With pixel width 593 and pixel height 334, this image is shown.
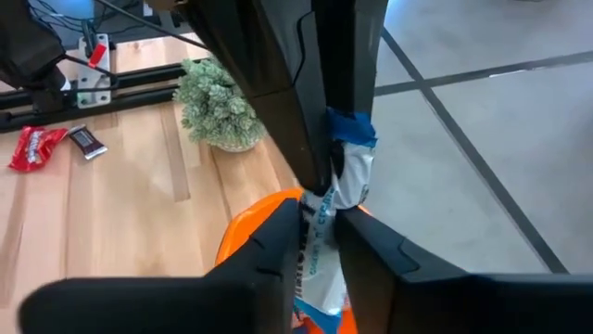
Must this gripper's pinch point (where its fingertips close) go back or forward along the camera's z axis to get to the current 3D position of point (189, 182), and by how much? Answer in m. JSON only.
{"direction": "forward", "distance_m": 0.346}

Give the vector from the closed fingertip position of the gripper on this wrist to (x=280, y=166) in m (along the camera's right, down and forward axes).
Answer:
(-0.034, -0.016, 0.372)

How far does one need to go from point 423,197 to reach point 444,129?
481 mm

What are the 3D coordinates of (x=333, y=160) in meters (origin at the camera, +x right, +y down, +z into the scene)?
(0.012, -0.001, 0.096)

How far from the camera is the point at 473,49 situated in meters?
2.094

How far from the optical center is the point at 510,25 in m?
2.279

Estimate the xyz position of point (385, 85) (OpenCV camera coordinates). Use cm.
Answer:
(55.4, -48.1, 182.8)

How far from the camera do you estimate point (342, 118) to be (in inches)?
3.63

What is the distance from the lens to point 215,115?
391 mm

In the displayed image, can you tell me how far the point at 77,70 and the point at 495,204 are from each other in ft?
5.437

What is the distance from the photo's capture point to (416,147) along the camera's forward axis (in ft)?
5.181

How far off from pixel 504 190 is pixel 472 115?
19.45 inches

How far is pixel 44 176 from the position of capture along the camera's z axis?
1.455 feet

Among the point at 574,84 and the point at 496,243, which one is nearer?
the point at 496,243

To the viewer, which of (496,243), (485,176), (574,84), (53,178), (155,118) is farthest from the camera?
(574,84)

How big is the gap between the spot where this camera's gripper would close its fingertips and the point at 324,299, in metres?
0.029

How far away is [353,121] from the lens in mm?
91

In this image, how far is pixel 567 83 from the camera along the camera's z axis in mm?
1943

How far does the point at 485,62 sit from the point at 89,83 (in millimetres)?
2302

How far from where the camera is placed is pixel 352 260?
86 mm

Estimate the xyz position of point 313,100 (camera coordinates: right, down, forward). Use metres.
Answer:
(0.005, -0.018, 0.084)

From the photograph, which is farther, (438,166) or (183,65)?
(438,166)

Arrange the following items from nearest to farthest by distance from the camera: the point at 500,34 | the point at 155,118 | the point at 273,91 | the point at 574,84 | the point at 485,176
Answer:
the point at 273,91
the point at 155,118
the point at 485,176
the point at 574,84
the point at 500,34

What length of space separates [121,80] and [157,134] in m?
0.132

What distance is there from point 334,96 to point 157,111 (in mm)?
500

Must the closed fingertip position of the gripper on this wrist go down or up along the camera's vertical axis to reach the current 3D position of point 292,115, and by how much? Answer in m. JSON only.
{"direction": "up", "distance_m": 0.032}

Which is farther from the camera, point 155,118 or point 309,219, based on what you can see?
point 155,118
